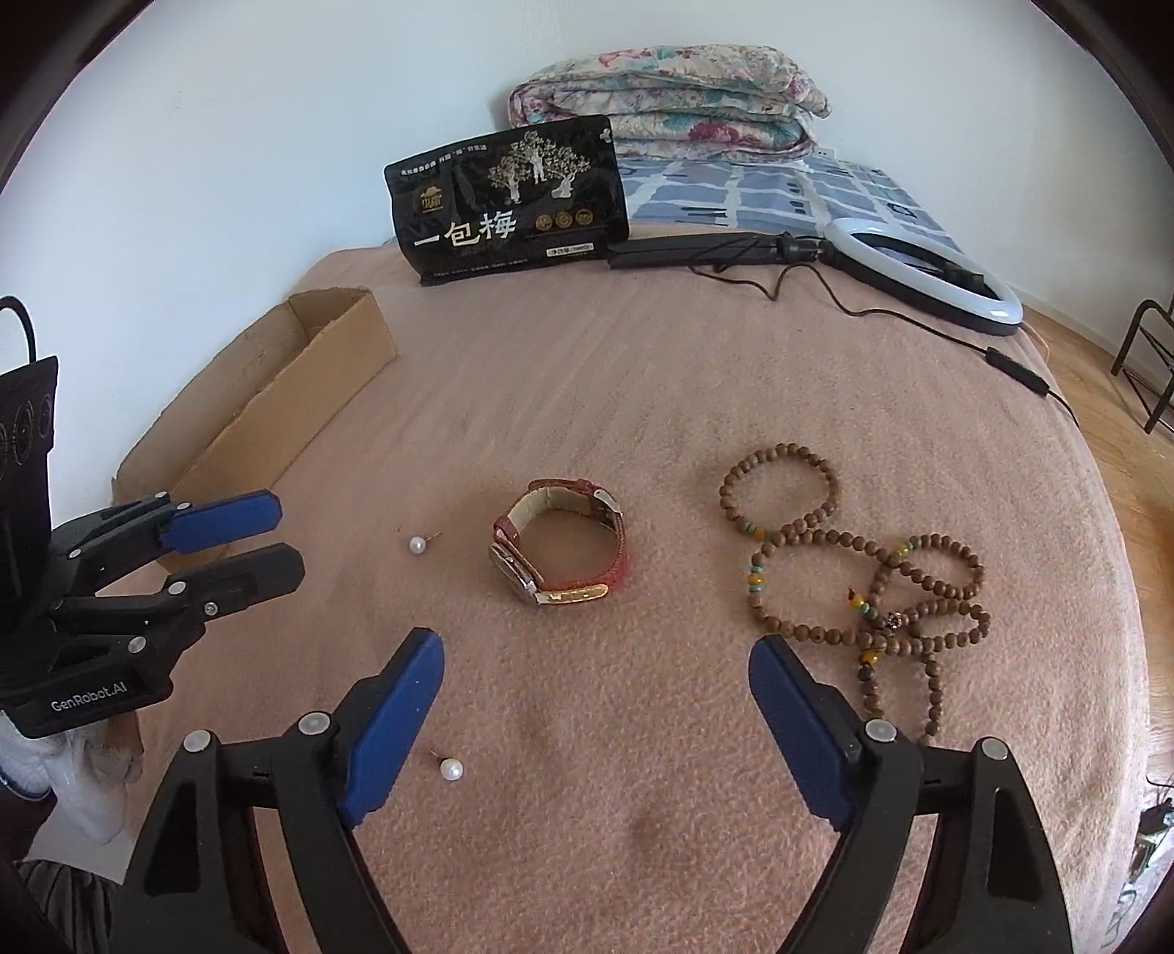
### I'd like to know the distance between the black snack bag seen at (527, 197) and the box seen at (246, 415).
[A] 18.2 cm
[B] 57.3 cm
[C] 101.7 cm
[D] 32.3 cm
D

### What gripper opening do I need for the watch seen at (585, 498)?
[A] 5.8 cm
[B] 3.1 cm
A

